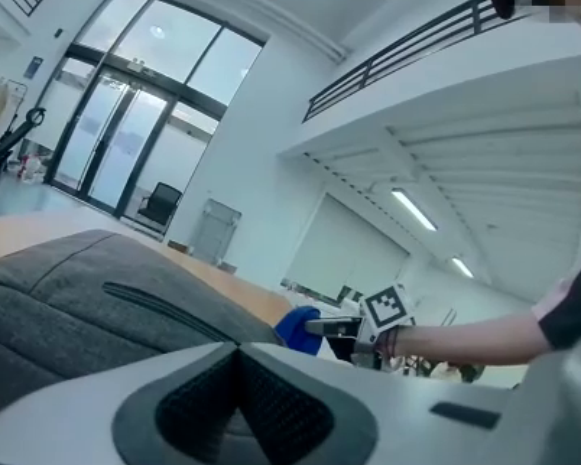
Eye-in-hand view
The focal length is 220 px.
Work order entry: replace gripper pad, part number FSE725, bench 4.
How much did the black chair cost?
The photo can't show what the chair cost.
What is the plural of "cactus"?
Cacti or cactuses
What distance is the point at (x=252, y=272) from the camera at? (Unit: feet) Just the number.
13.3
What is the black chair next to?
The glass doors
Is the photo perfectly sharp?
No, it looks somewhat soft and blurry, especially in the finer details.
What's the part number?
The part number is FSE725.
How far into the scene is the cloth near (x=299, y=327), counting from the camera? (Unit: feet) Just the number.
1.4
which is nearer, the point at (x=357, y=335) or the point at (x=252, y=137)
point at (x=357, y=335)
